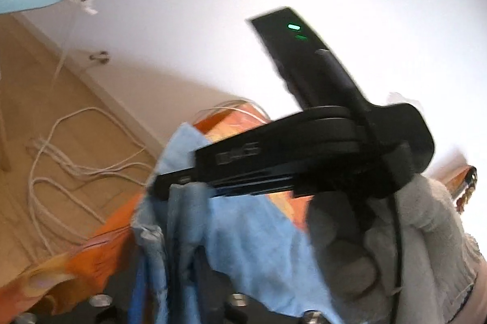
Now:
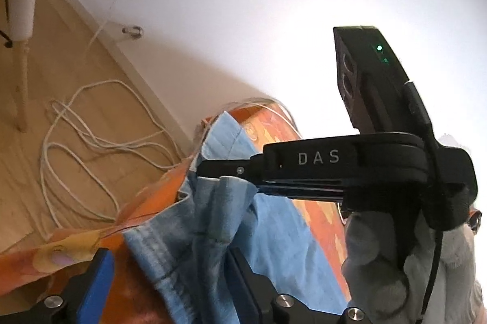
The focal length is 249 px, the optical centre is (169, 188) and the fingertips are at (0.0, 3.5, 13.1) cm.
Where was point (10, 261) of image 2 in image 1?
[4, 292]
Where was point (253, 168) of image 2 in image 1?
[194, 175]
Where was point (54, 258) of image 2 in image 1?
[33, 283]
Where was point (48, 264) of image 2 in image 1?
[31, 289]
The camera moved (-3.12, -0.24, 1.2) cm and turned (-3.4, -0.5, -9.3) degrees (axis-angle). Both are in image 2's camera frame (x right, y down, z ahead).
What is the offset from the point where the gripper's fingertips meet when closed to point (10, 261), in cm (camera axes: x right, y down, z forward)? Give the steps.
In image 1: (4, 292)
Lens distortion: too large to triangulate
Depth ≈ 18.7 cm
Right of the camera ≈ -14.6 cm
Down from the camera ≈ 6.8 cm
Offset = (right, down, depth) − fingertips = (-14.6, 6.8, 18.7) − (0.0, 3.5, 13.1) = (-14.6, 3.3, 5.6) cm
Is that point where the fingertips would close? no
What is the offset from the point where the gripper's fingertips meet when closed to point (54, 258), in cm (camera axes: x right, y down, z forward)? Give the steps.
In image 1: (33, 283)
Lens distortion: too large to triangulate
Depth ≈ 15.2 cm
Right of the camera ≈ -7.9 cm
Down from the camera ≈ 4.8 cm
Offset = (right, down, depth) − fingertips = (-7.9, 4.8, 15.2) − (0.0, 3.5, 13.1) = (-7.9, 1.3, 2.1) cm
Is that point where the fingertips would close? no
